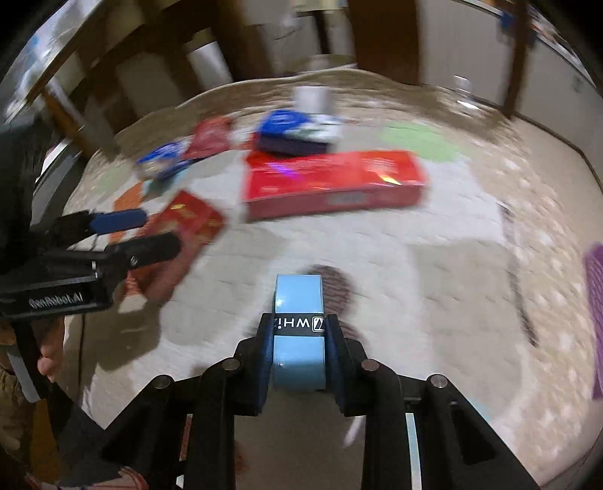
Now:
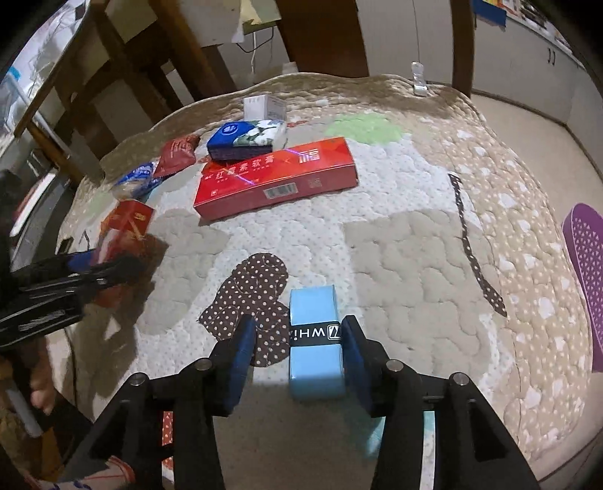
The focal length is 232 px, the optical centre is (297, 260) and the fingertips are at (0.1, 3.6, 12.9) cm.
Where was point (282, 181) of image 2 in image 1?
[351, 190]
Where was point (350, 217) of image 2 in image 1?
[415, 238]
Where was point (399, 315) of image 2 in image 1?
[458, 342]
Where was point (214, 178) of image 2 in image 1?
[266, 171]
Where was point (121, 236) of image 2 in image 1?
[156, 225]
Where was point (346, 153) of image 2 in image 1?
[414, 170]
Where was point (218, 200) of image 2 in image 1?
[274, 199]
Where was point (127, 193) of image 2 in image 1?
[152, 174]
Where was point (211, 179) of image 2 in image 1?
[263, 172]
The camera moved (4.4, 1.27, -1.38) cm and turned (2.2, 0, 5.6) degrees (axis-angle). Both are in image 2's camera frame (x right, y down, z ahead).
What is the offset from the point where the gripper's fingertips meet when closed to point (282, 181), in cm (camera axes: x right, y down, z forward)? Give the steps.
Match in image 1: (351, 190)
Lens distortion: small
Corrected for the turn = (351, 190) rotated by (-2.2, 0, -5.6) degrees = (344, 195)
Disparity in x = 344 − 282 = 62 px
Pixels from centre = 344 − 297 = 47 px
Depth = (focal length × move right − pixels from centre × move ahead) ÷ disparity = (232 × 4.4 − 47 × (-1.38)) ÷ 62 = (1020.8 − (-64.86)) ÷ 62 = 1085.66 ÷ 62 = 17.5 cm
Right of the camera ≈ -1.2 cm
Down from the camera ≈ -6.1 cm
Offset = (right, down, depth) − fingertips = (-1.2, -6.1, 17.5) − (0.1, 3.6, 12.9) = (-1.3, -9.7, 4.6) cm
Is that point where the fingertips would close? no
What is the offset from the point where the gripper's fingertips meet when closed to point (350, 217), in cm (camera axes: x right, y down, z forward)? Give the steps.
Match in image 1: (415, 238)
Lens distortion: too large to triangulate
Depth ≈ 16.3 cm
Right of the camera ≈ 3.9 cm
Down from the camera ≈ -3.1 cm
Offset = (right, down, depth) − fingertips = (3.9, -3.1, 16.3) − (0.1, 3.6, 12.9) = (3.8, -6.7, 3.4) cm
Is that point where the fingertips would close? no
